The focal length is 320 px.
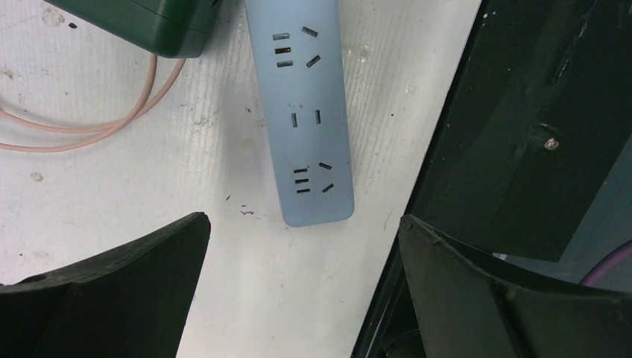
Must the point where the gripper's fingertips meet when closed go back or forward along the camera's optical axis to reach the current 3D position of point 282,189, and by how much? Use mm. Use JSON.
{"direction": "forward", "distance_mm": 36}

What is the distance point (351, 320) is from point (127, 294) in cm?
21.1

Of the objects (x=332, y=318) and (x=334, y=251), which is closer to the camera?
(x=334, y=251)

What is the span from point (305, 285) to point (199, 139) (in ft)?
0.43

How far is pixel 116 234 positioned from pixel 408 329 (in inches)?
8.89

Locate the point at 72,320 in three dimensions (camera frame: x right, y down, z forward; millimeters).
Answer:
(-50, 29, 67)

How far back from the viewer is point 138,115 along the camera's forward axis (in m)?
0.19

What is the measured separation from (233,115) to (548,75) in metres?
0.20

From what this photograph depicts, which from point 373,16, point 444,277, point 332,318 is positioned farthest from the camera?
point 332,318

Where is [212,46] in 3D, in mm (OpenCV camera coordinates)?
(-57, -76, 179)

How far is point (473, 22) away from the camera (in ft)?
0.61

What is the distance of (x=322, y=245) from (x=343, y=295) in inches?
2.00

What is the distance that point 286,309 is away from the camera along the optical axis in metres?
0.25

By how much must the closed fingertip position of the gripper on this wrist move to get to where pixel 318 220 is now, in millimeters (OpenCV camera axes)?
(8, 6, 45)

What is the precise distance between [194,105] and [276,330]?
0.18 meters

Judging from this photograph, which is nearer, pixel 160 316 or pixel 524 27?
pixel 160 316

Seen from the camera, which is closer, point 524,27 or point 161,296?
point 161,296

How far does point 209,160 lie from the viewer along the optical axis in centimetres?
20.3

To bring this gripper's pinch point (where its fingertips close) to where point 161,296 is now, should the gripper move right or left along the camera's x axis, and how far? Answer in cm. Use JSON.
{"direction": "left", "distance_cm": 4.4}

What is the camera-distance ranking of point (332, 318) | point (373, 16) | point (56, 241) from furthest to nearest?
point (332, 318) → point (56, 241) → point (373, 16)

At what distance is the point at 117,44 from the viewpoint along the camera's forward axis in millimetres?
175

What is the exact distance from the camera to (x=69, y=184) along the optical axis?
20.1cm

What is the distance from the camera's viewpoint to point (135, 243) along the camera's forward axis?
4.04 inches

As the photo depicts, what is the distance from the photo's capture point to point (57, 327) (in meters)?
0.06

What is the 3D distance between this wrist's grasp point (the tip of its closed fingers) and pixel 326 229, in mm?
82

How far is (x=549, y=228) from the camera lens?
24.2cm

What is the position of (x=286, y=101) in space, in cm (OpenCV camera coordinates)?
(-1.4, -4.2, 16.7)
